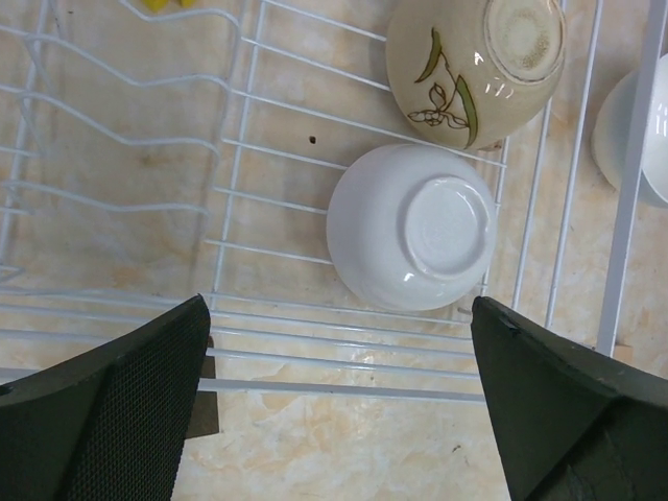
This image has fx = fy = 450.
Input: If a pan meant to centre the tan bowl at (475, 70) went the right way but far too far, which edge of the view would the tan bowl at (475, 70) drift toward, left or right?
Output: left
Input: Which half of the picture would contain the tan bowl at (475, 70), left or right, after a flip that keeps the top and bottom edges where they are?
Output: left
